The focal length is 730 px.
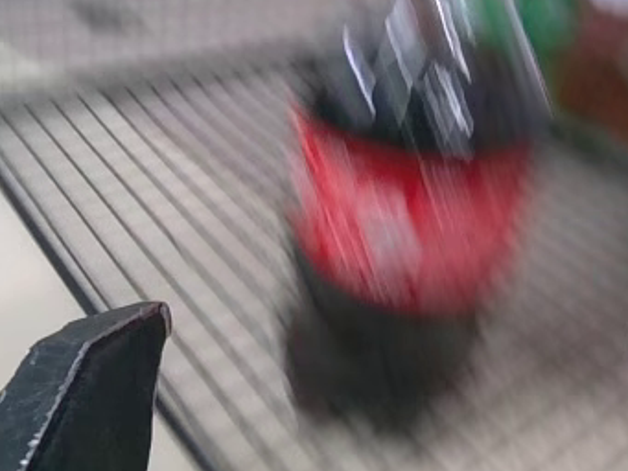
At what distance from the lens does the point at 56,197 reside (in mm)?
305

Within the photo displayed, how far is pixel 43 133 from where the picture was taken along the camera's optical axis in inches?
13.54

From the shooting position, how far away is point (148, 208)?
0.304m

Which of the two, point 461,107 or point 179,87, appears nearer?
point 461,107

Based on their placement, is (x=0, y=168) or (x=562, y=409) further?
(x=0, y=168)

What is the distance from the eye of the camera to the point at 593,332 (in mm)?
270

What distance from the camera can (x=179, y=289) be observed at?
267 mm

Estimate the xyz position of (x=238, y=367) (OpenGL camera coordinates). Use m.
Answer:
(-0.025, -0.044, -0.242)

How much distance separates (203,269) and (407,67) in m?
0.137

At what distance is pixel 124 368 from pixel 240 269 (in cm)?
19.5

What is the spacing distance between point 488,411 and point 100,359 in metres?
0.183

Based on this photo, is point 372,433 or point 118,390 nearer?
point 118,390

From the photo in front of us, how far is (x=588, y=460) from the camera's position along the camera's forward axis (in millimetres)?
224

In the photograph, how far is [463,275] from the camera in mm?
194

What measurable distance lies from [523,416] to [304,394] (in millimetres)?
73

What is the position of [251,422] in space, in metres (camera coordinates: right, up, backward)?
(-0.019, -0.058, -0.226)

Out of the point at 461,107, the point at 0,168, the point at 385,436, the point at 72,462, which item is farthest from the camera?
the point at 0,168

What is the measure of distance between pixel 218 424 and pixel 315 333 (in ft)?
0.140

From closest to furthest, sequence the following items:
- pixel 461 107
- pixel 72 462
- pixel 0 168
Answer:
1. pixel 72 462
2. pixel 461 107
3. pixel 0 168

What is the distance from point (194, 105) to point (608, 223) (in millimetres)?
212

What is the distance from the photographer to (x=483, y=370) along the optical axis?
0.250 metres

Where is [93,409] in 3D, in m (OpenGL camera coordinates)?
(-0.022, -0.018, -0.074)

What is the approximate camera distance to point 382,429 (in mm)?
226
